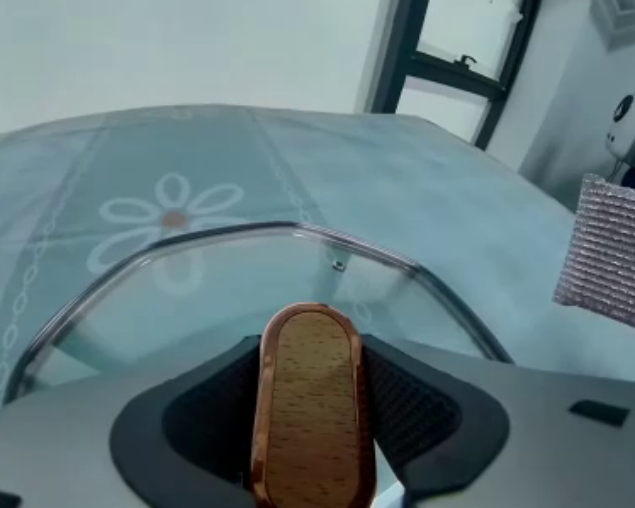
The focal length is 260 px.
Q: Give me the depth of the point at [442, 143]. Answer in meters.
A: 0.528 m.
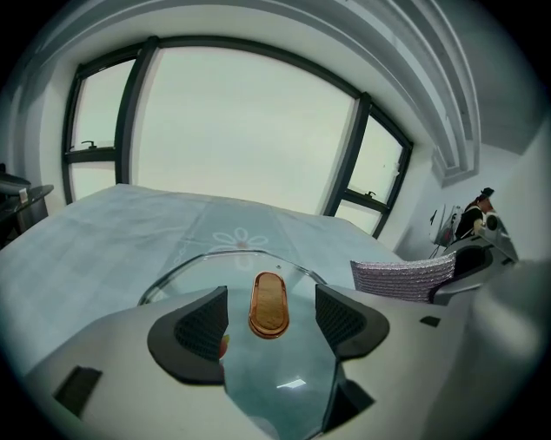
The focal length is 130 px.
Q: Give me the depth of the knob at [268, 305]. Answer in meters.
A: 0.109 m.
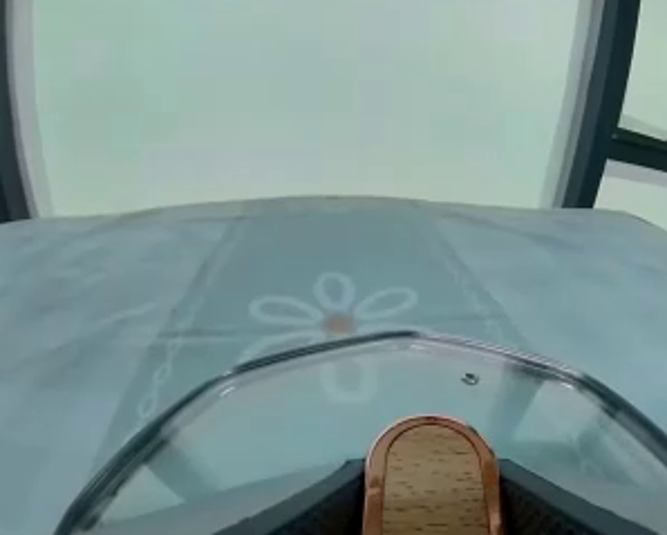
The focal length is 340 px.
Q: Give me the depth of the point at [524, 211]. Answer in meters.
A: 0.537 m.
